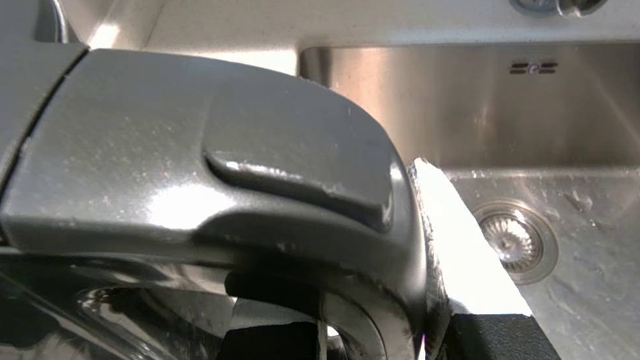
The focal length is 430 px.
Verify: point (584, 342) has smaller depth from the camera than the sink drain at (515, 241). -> Yep
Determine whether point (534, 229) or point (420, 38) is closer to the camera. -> Point (420, 38) is the nearer one.
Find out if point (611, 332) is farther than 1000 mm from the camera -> Nope
